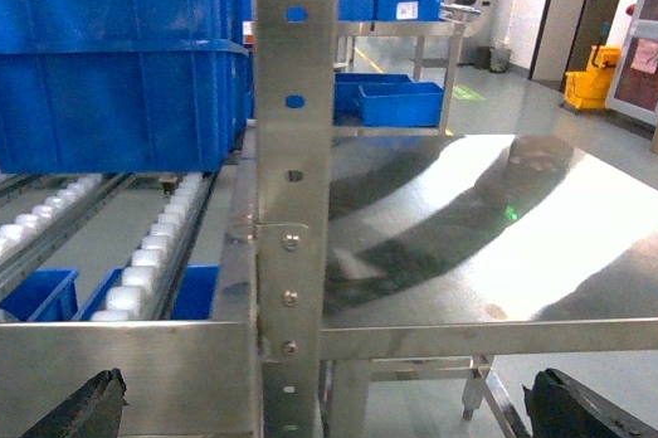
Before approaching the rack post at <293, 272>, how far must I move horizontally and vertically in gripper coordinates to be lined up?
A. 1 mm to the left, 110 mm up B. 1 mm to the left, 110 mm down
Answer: B. 1 mm to the left, 110 mm down
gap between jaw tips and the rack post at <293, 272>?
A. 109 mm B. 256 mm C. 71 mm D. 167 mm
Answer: B. 256 mm
